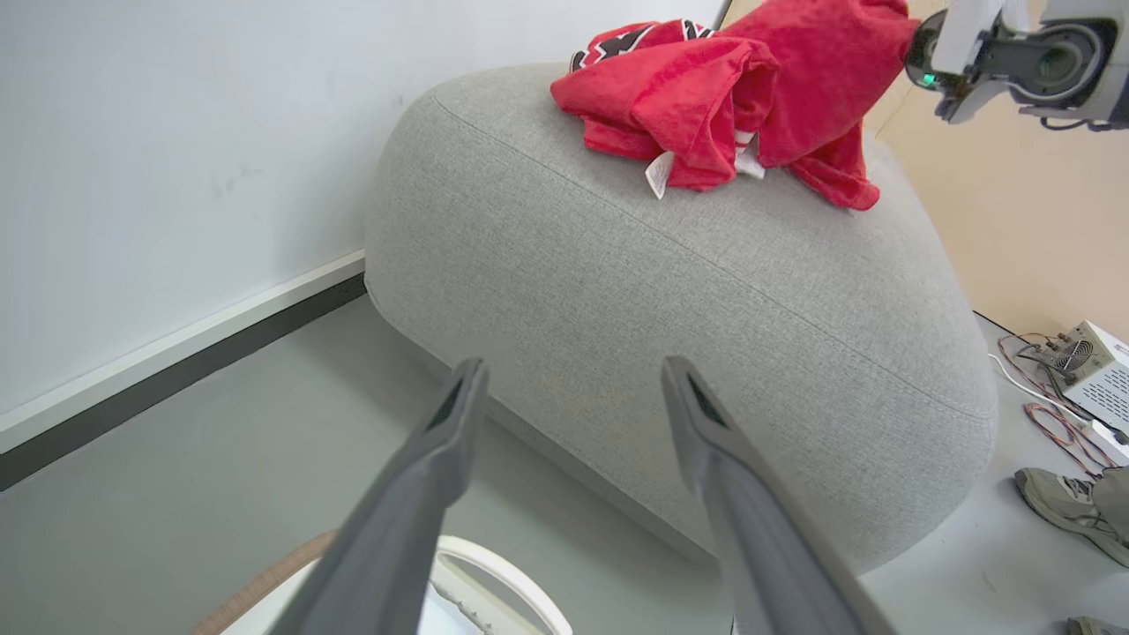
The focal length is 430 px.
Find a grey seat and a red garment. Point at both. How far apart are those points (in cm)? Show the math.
Grey seat: pixel (554, 274), depth ≈ 32.4 cm
Red garment: pixel (781, 78), depth ≈ 29.8 cm
Gap across the image ≈ 21.2 cm
Depth gap = 32.4 − 29.8 = 2.6 cm
Distance = √(gap across the image² + depth gap²) = √(21.2² + 2.6²) = 21.4 cm
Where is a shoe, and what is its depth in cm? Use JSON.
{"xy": [1041, 490], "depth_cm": 72.1}
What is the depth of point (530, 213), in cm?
32.1
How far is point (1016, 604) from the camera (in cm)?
58.1
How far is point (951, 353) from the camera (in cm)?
29.3
